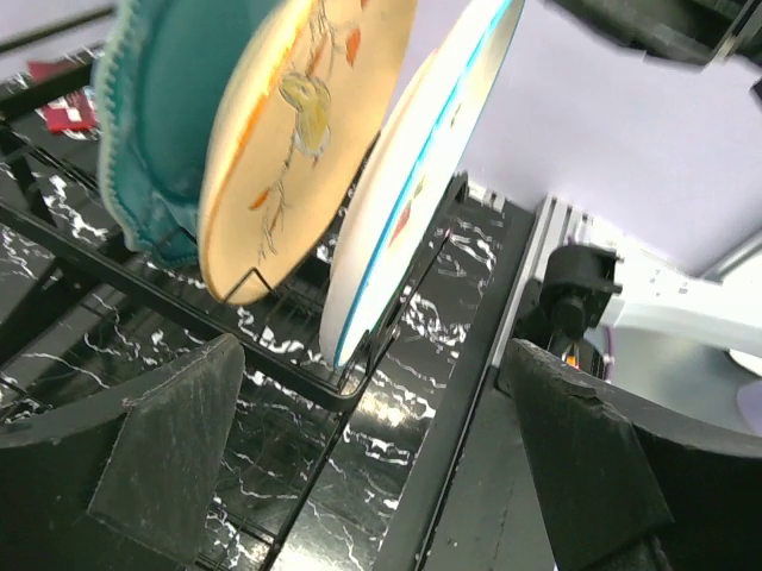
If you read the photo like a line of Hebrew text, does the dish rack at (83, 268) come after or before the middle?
after
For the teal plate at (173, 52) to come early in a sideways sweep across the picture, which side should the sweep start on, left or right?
left
